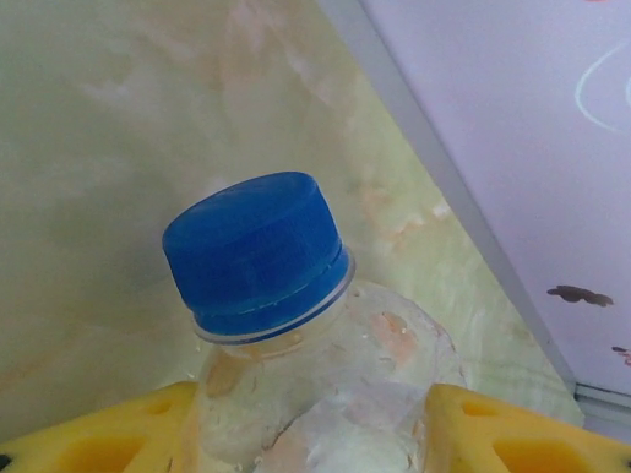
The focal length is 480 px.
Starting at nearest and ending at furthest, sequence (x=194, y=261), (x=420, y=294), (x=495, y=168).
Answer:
(x=194, y=261) < (x=420, y=294) < (x=495, y=168)

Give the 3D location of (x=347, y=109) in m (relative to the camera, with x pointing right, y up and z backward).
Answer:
(0.010, 0.039, -0.147)

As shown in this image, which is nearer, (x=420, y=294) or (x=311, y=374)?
(x=311, y=374)

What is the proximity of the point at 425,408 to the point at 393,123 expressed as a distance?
10.9 centimetres

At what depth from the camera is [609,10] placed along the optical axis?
150 mm

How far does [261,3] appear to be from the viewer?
11.6cm

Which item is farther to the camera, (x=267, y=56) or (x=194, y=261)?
(x=267, y=56)

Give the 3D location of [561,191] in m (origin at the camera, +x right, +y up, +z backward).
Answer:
(0.124, 0.023, -0.242)

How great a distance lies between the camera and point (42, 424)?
0.083 m

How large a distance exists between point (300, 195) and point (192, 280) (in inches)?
0.87

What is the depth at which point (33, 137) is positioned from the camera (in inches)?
3.08

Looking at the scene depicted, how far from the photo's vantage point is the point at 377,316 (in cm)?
9.1

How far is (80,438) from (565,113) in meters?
0.201

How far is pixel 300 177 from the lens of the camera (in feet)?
0.279

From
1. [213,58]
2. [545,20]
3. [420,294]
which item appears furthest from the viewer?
[420,294]

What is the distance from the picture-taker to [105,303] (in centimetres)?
9.0

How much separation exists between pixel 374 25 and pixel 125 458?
0.156m

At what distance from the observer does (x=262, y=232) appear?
0.074m

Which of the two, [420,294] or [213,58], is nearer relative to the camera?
[213,58]

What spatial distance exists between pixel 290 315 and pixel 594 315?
372 mm

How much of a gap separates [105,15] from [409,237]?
0.130m

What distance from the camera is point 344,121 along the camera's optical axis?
5.77 inches

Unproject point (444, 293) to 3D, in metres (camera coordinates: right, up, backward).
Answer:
(0.057, -0.025, -0.213)
